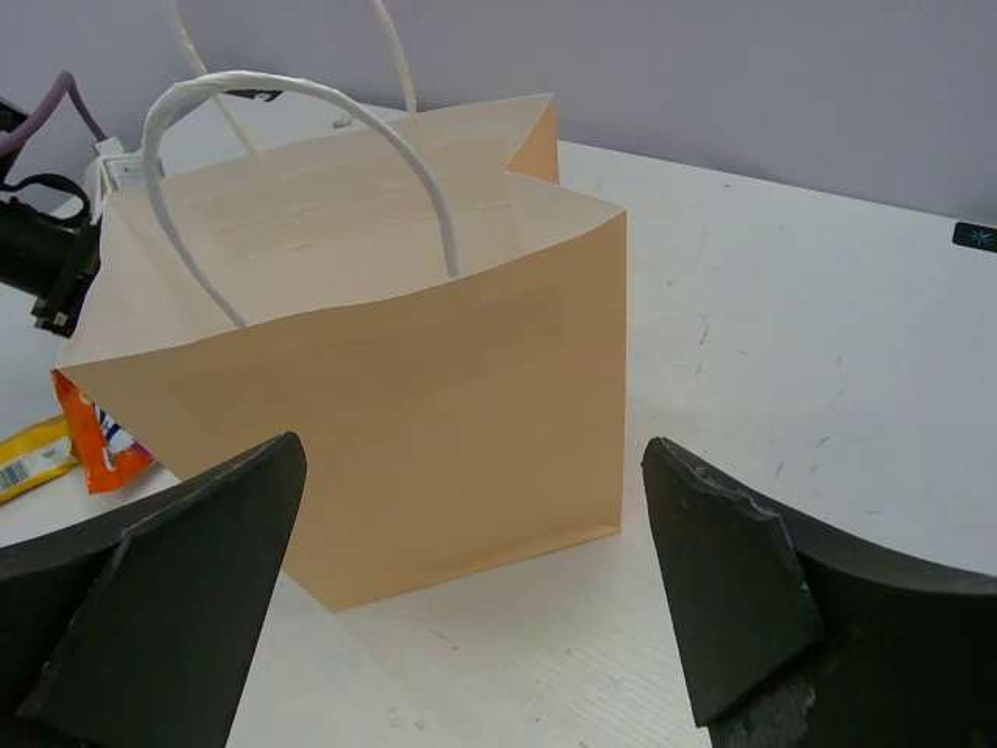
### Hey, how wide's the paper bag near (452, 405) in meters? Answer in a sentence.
I'd put it at 0.203 meters.

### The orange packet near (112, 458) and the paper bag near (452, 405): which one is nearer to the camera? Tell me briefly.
The paper bag, it seems.

